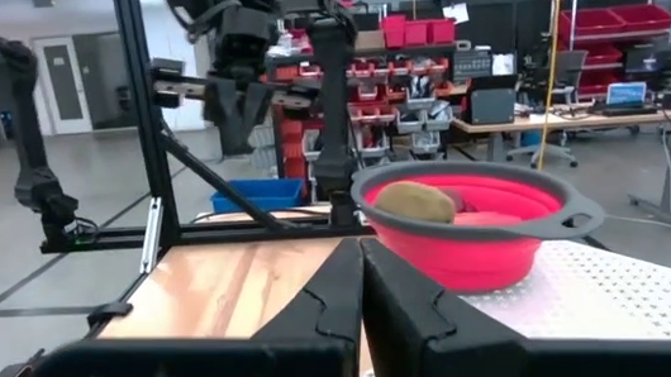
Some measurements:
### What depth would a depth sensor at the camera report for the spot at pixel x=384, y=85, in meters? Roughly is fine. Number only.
2.5

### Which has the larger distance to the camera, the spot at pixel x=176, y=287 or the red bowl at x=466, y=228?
spot at pixel x=176, y=287

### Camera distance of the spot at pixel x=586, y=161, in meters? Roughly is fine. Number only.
4.4

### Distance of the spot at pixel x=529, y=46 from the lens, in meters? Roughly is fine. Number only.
5.1

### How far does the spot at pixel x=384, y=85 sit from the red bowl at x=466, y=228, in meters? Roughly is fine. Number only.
2.3

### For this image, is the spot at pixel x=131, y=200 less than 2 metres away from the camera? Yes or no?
no

